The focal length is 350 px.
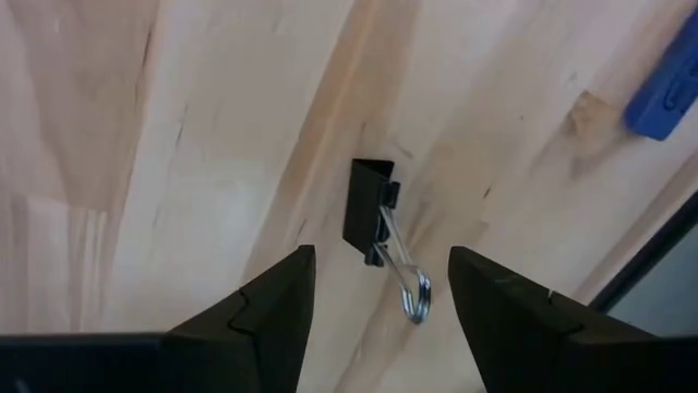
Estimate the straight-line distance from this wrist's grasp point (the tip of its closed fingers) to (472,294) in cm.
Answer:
2.9

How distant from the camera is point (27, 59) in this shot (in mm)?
90

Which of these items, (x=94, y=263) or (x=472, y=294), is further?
(x=94, y=263)

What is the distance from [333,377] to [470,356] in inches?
3.41

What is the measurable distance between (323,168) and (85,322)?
10.3cm

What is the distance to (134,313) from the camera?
5.20 inches

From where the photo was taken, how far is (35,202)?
10.5cm

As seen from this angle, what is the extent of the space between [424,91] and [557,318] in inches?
3.47

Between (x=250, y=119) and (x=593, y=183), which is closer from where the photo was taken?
(x=250, y=119)

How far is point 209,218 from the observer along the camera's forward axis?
0.124 metres

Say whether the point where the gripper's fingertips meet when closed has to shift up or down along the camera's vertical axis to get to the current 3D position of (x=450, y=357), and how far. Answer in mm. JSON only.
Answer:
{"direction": "down", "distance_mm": 73}

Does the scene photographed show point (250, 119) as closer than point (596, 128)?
Yes

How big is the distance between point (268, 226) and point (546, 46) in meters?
0.125

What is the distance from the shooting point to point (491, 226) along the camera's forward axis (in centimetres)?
16.7

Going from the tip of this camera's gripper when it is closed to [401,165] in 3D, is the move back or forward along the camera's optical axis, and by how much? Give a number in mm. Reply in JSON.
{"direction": "forward", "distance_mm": 28}

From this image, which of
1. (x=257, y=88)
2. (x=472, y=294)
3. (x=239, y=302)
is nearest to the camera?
(x=239, y=302)

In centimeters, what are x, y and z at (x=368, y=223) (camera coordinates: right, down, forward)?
(0.6, 0.8, 12.9)

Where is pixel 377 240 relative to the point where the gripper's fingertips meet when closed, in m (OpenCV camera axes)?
(-0.001, -0.004, 0.020)

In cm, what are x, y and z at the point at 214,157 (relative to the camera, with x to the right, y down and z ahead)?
(-4.5, -1.4, 11.5)

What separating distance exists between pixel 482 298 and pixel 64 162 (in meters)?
0.122

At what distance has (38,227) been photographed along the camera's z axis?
0.357 ft

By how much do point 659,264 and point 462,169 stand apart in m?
0.129

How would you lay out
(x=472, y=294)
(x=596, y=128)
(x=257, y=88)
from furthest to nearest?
(x=596, y=128) > (x=257, y=88) > (x=472, y=294)

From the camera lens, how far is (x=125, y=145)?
0.347ft

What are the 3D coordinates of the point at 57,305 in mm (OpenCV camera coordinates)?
(-102, 36, 122)

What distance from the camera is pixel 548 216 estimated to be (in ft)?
0.574

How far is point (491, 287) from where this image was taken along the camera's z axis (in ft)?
0.261
